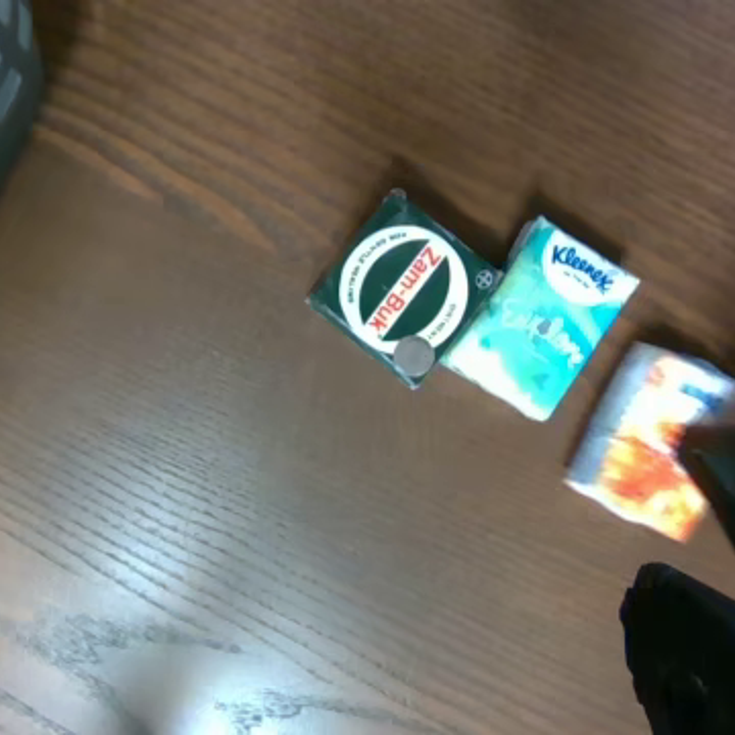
The gripper must shift which way to line up with the teal tissue pack, left or right? Answer: Right
How far past the fingertips, in the pointing direction, is the teal tissue pack? No need to be exact. Answer: 18 cm
